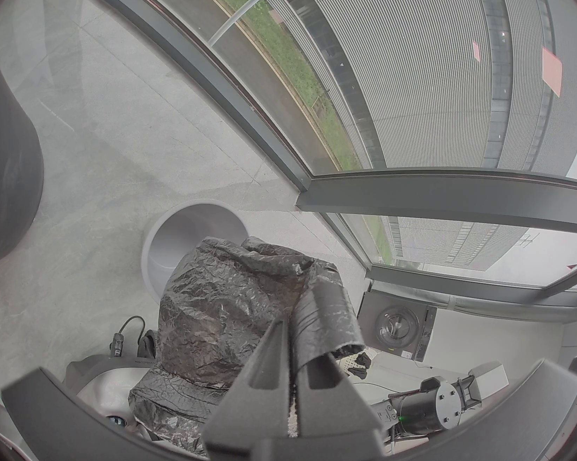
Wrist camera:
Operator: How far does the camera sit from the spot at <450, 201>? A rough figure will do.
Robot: The camera is 46cm from the spot at <450, 201>.
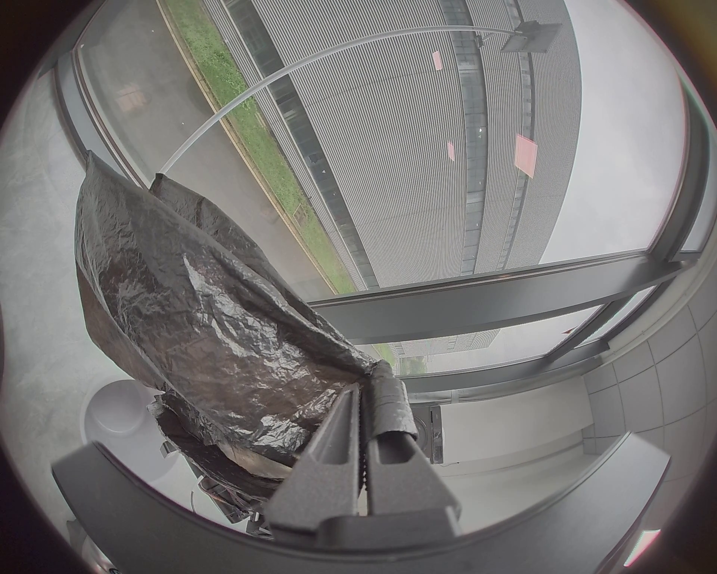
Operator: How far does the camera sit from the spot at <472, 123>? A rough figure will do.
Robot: The camera is 44cm from the spot at <472, 123>.
